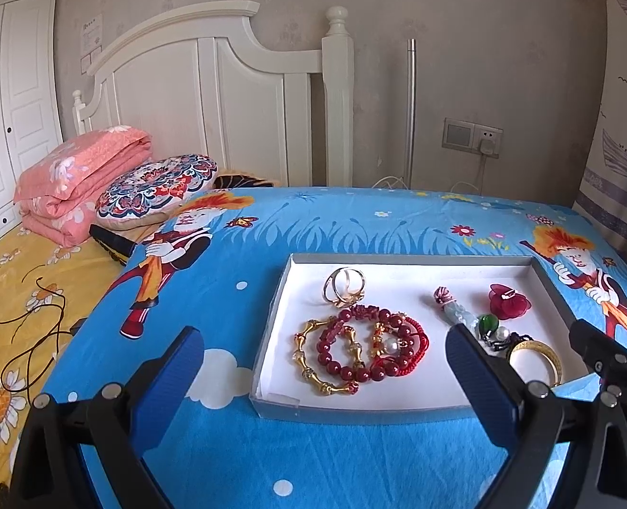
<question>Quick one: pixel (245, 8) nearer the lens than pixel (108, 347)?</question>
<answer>nope</answer>
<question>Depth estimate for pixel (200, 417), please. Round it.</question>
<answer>19 centimetres</answer>
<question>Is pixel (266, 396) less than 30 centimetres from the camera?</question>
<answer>yep</answer>
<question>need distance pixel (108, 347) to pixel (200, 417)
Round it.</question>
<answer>14 centimetres</answer>
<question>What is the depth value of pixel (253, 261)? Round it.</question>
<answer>35 centimetres</answer>
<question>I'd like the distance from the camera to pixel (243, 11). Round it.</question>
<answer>64 centimetres</answer>
